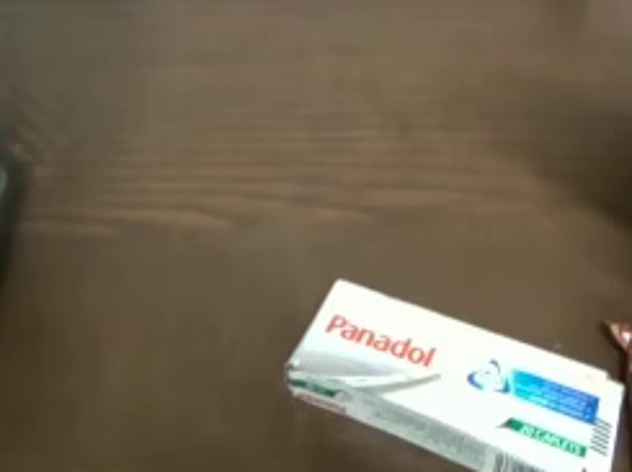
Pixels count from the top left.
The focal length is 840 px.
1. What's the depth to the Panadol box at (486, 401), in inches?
13.0 inches.
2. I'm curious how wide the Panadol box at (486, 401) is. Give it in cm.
5.3 centimetres.
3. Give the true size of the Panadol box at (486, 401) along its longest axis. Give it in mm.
126 millimetres.
